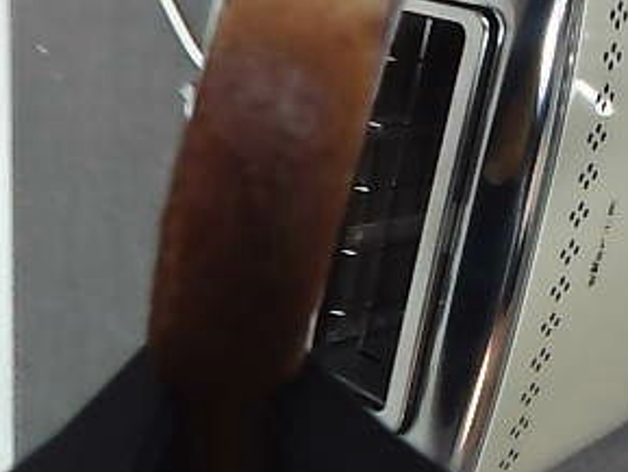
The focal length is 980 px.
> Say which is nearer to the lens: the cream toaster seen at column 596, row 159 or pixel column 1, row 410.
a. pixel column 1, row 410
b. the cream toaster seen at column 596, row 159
b
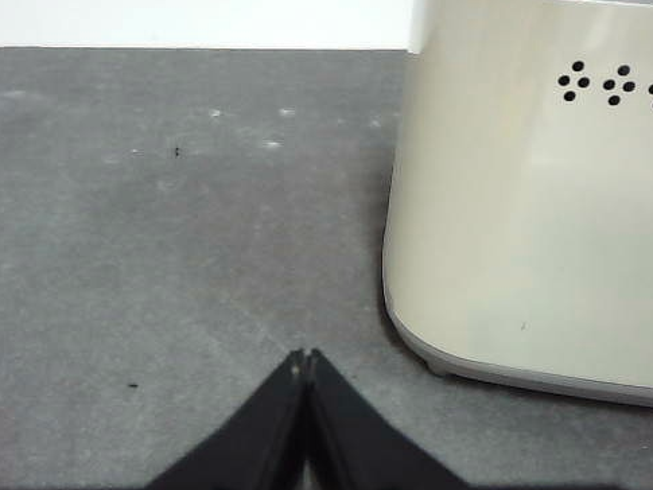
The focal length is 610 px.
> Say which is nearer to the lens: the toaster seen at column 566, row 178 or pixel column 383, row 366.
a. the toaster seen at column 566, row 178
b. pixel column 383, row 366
a
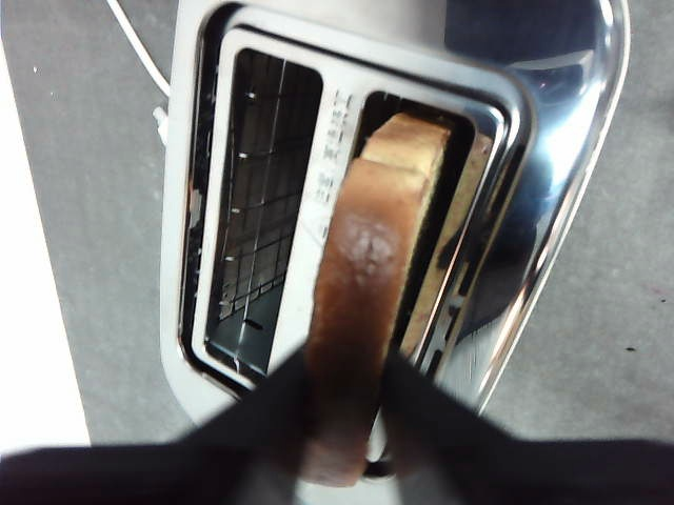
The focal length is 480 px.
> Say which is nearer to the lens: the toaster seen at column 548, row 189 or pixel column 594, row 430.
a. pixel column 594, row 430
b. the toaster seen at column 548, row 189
b
